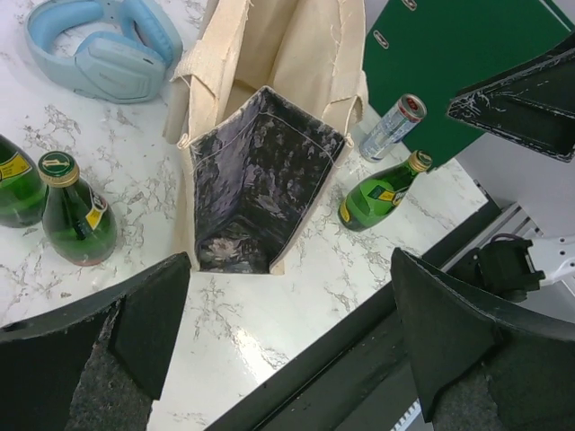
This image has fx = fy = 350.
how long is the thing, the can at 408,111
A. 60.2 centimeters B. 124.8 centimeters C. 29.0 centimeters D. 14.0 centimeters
D
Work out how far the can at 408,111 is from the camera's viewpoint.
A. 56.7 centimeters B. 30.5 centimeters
A
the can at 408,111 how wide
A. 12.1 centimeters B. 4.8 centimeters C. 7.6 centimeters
B
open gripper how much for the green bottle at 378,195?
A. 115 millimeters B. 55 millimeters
B
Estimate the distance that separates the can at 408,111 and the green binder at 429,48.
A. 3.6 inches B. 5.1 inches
B
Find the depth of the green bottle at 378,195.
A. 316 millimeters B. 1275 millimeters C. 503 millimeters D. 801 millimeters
C
